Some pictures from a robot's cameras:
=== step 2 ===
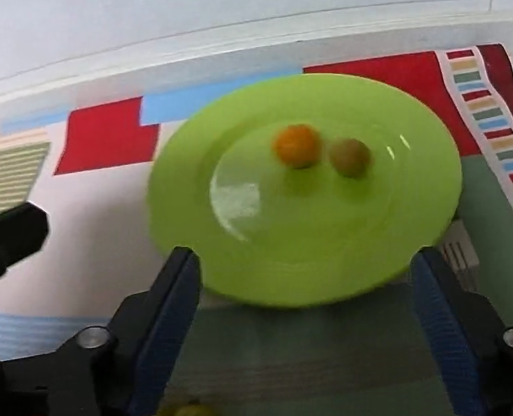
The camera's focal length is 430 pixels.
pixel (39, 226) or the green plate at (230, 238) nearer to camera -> Pixel (39, 226)
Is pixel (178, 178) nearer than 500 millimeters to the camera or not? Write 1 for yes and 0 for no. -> 1
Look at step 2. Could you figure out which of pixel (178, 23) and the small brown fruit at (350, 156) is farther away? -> Pixel (178, 23)
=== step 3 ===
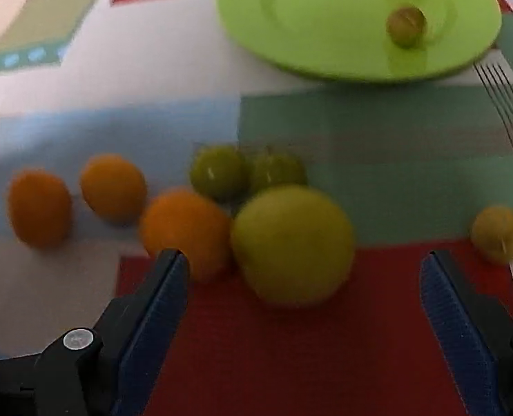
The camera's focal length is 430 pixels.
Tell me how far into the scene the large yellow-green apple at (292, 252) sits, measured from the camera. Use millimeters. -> 152 millimeters
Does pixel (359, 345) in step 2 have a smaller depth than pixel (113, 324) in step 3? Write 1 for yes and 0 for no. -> 0
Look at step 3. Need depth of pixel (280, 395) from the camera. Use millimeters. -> 163 millimeters
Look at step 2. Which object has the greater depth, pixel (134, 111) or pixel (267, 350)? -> Pixel (134, 111)
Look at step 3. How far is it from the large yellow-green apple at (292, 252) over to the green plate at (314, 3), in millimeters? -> 235 millimeters
